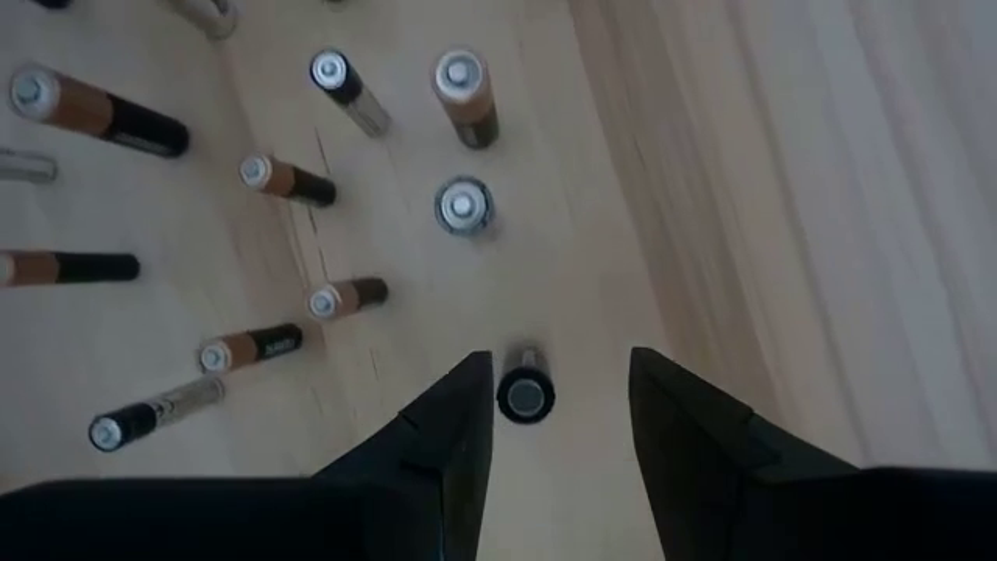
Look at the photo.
For the fingertips, which is closer: the copper battery at pixel (461, 80) or the silver battery at pixel (465, 208)?

the silver battery

